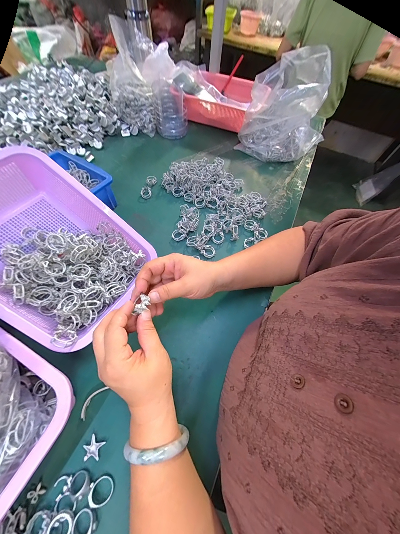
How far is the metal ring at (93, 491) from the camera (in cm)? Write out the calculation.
Endpoints: (105, 474), (96, 508)
Physical size ~ 4.0 cm
Apparent size = sqrt((105 - 96)**2 + (508 - 474)**2) = 35 px
Focal length ~ 190 px
Depth = focal length * physical size / apparent size = 190 * 4.0 / 35 = 21.7 cm
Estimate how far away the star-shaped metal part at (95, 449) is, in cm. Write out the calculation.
Endpoints: (95, 434), (83, 461)
Physical size ~ 3.6 cm
Apparent size = sqrt((95 - 83)**2 + (461 - 434)**2) = 30 px
Depth = focal length * physical size / apparent size = 190 * 3.6 / 30 = 22.8 cm
